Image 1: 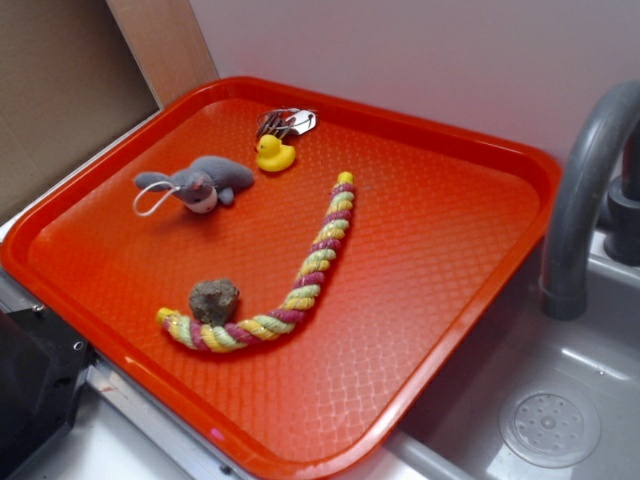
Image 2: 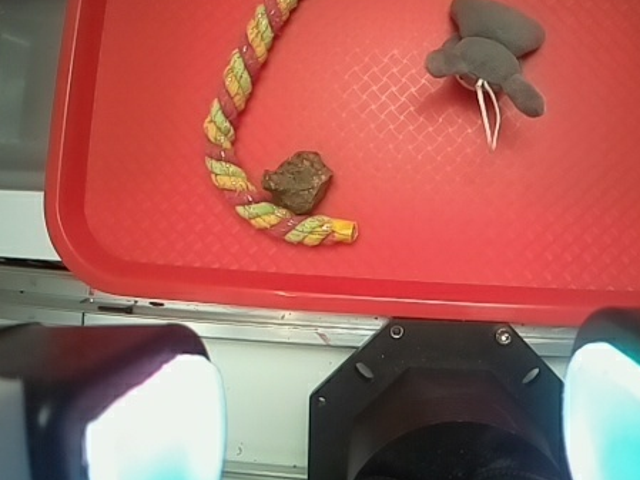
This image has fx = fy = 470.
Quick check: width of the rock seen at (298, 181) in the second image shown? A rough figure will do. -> 4 centimeters
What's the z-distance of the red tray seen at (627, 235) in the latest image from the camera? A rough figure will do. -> 28 centimeters
